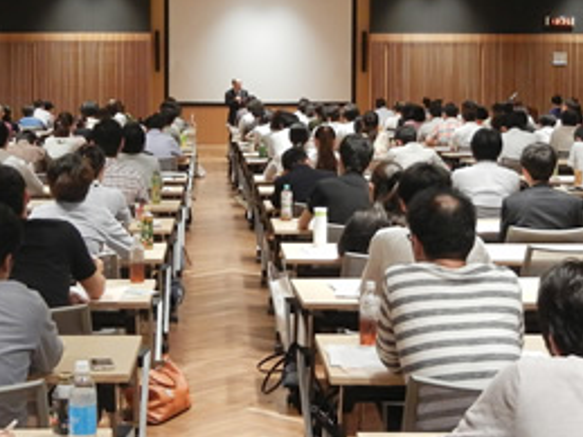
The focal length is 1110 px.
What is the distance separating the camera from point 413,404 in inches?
144

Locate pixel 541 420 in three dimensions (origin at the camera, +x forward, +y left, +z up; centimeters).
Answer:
(248, -54, -43)

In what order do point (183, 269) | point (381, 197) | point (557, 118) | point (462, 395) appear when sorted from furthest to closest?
1. point (557, 118)
2. point (183, 269)
3. point (381, 197)
4. point (462, 395)

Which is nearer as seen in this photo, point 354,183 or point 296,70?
point 354,183

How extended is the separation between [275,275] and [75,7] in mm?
16634

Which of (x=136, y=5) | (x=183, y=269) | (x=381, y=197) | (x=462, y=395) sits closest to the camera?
(x=462, y=395)

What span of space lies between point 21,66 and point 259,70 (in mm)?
5172

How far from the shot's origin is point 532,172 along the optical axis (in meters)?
7.18

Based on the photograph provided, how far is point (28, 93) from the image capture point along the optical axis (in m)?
23.5

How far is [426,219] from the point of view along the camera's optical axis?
12.6ft

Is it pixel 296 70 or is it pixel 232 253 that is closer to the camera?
pixel 232 253

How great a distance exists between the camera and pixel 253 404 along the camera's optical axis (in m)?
6.56

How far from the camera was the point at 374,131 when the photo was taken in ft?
40.9

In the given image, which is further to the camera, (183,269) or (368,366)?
(183,269)

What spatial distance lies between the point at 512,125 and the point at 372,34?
12110 mm

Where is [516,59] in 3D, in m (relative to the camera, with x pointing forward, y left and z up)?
(24.61, -4.92, 3.49)

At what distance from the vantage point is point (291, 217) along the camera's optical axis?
8.17 m

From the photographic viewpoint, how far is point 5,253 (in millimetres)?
3711

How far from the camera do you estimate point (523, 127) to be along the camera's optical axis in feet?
42.3

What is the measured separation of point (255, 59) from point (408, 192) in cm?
1890

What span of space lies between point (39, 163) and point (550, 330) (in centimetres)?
864

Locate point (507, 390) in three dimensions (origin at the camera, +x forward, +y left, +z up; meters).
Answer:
(2.55, -0.48, -0.38)

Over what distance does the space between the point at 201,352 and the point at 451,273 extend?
4.15 metres
